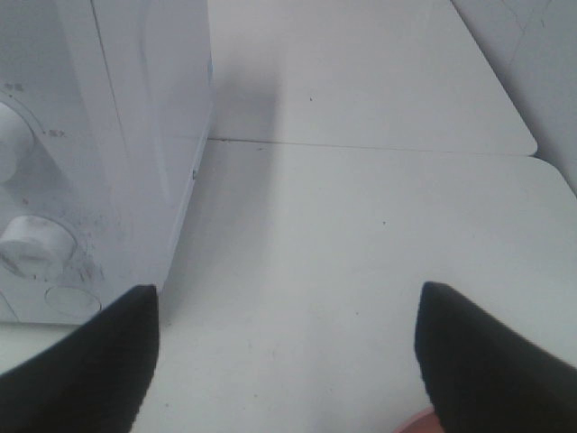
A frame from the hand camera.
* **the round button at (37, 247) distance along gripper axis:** 11.7 centimeters.
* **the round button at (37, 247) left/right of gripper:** Left.
